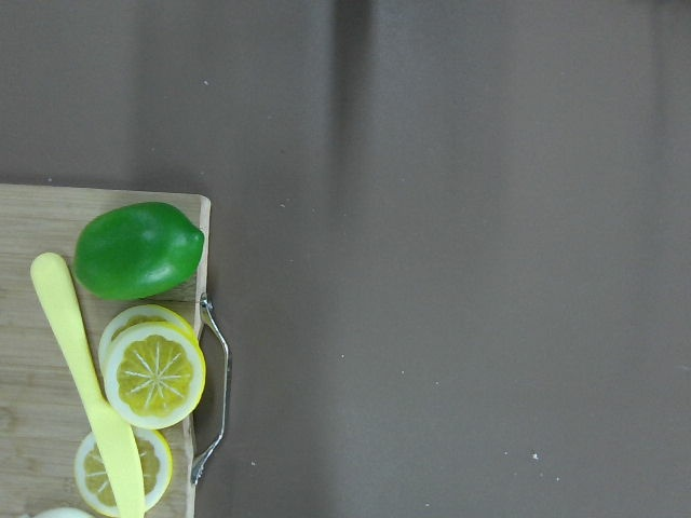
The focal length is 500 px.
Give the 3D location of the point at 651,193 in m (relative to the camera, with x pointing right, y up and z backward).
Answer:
(0.190, 0.040, -0.312)

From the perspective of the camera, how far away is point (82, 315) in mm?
300

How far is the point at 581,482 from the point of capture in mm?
313

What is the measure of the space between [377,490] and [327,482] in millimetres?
32

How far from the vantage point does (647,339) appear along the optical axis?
312 millimetres

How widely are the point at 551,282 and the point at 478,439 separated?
0.109 m

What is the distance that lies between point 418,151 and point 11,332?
273mm

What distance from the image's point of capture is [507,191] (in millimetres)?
313

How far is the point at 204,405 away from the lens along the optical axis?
0.316 meters

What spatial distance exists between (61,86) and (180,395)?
21.0cm

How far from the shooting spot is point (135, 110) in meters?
0.318

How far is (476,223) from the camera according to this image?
0.314 m

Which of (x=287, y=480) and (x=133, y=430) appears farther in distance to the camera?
(x=287, y=480)

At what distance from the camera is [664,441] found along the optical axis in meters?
0.312

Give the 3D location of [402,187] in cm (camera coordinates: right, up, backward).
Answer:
(3.5, 4.4, -31.5)

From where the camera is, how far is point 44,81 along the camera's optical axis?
0.319 meters

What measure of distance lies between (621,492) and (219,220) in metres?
0.305

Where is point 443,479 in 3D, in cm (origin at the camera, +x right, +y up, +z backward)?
(6.1, -14.0, -31.4)

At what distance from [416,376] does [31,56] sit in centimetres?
31.9
